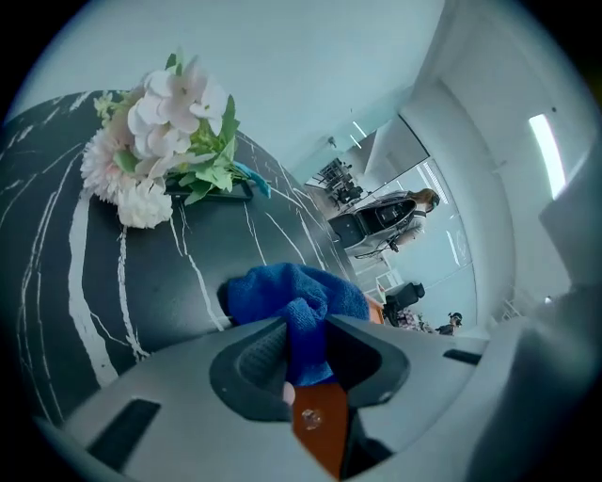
What's the range from the camera to the spot at (422, 266)? (in m)
Answer: 2.27 m
depth from camera for the spot at (295, 330)
(in m)
Answer: 0.09 m
Estimate the distance between the camera and the spot at (412, 151). (in m)
Answer: 1.87 m
Give me the range from the camera to the spot at (320, 181). (in m)
Answer: 4.02 m
How far into the scene is the spot at (382, 265), counting from the camera? (in m)
Answer: 2.37 m
